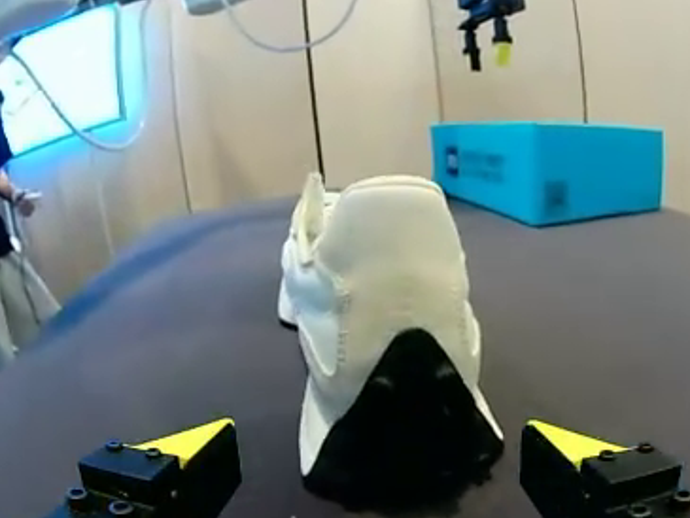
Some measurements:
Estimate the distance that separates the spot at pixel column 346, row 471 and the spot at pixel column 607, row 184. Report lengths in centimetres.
56.1 cm
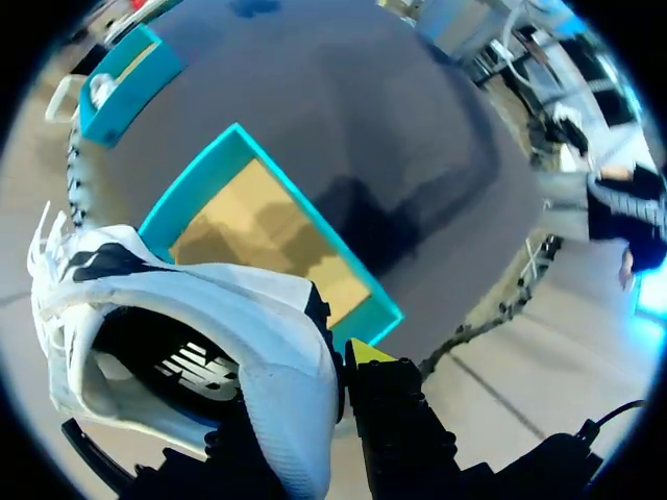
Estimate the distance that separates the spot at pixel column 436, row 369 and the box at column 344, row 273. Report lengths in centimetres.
127.6 cm
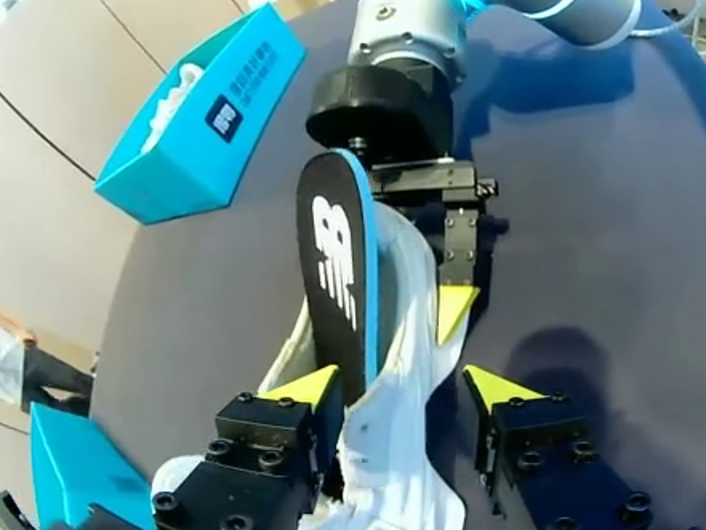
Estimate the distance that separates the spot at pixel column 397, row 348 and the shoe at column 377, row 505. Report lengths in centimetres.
8.0 cm
